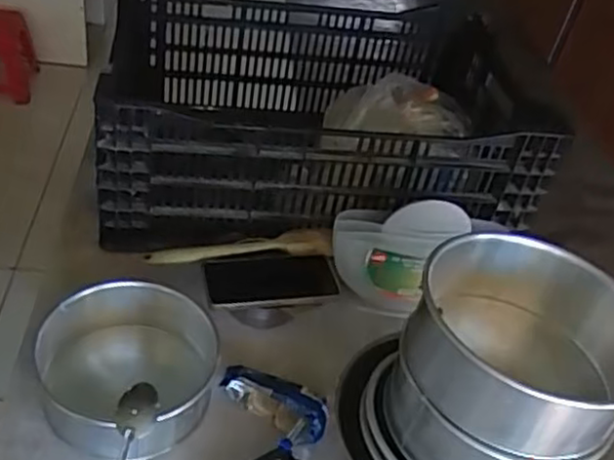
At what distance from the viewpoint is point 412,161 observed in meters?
0.874

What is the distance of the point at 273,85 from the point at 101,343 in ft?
1.975

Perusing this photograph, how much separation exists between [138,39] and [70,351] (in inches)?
23.29

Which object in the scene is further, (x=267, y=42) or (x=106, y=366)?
(x=267, y=42)

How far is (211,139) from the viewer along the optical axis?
32.23 inches

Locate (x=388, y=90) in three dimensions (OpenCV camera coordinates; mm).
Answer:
(125, -216, 1064)

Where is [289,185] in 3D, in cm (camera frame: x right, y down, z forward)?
(-2.3, -5.6, 86.1)

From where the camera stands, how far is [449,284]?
0.688m

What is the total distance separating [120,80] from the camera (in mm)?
1214

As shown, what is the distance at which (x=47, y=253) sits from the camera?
1801 mm

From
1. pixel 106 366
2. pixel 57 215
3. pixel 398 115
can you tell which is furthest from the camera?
pixel 57 215

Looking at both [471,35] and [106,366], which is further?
[471,35]

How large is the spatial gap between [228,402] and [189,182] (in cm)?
27.3

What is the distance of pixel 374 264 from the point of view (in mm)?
856

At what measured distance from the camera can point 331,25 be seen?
1.159m

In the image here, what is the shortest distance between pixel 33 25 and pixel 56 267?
134.3cm

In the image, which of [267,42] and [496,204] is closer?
[496,204]

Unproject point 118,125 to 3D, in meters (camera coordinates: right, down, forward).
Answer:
(-0.222, -0.124, 0.794)

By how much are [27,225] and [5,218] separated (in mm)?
74

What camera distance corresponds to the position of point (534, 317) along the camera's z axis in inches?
26.20

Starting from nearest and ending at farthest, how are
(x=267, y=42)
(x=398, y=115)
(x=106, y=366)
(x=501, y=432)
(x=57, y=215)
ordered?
1. (x=501, y=432)
2. (x=106, y=366)
3. (x=398, y=115)
4. (x=267, y=42)
5. (x=57, y=215)

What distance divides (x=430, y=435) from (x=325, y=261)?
0.324 meters

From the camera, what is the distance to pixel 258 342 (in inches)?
31.84
